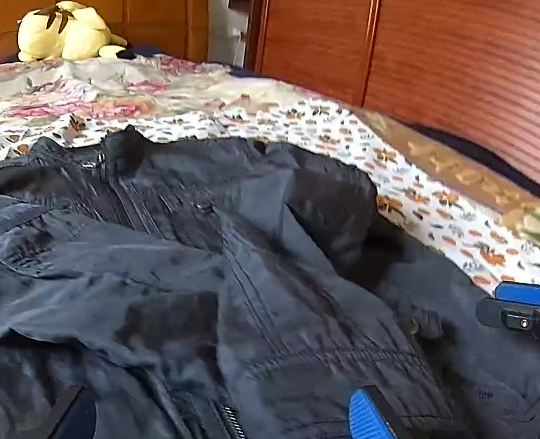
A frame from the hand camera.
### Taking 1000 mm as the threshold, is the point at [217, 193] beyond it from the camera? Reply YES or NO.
NO

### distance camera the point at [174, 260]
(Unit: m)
0.296 m, roughly.

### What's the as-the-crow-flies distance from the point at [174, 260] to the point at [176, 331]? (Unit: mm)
The distance is about 98 mm.

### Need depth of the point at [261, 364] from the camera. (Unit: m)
It's 0.157 m away.

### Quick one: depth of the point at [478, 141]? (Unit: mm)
That's 878 mm.

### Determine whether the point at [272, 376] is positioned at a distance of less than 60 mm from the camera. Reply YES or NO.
NO

